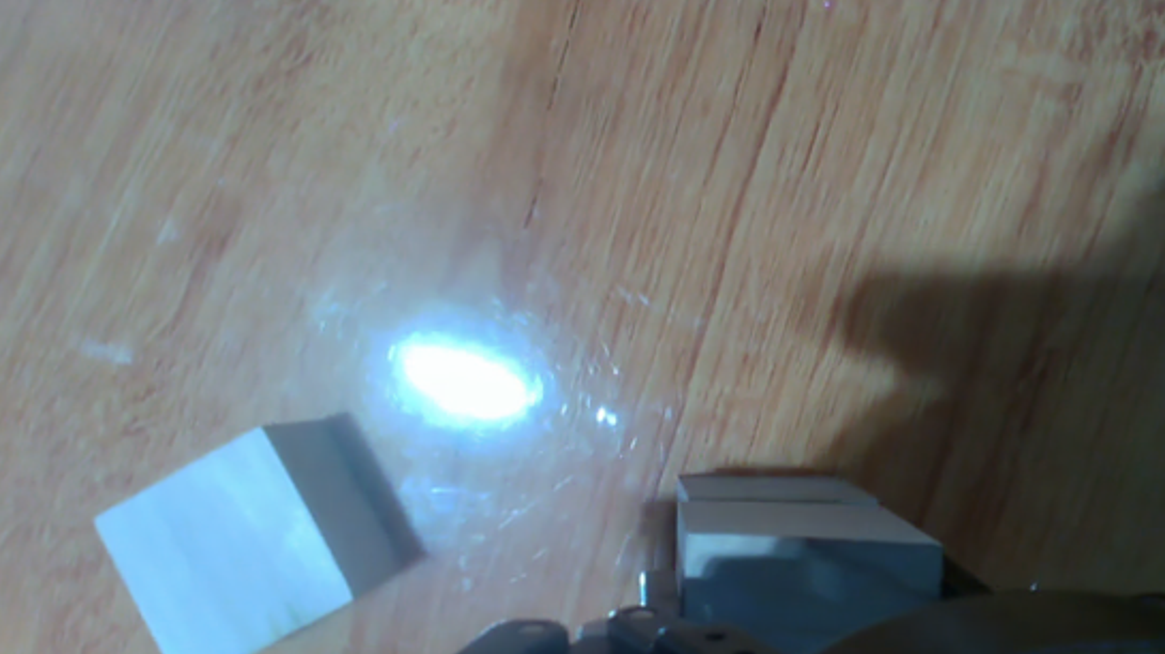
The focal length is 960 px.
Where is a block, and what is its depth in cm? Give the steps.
Location: (251, 541)
Endpoints: (138, 606), (379, 472)
Size in the image = sqrt((379 - 138)^2 + (606 - 472)^2) = 276 px
Actual size ≈ 7.4 cm
Depth = focal length * actual size / size in the image = 960 * 7.4 / 276 = 25.7 cm
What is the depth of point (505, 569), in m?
0.293
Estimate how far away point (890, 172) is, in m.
0.293
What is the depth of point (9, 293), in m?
0.294
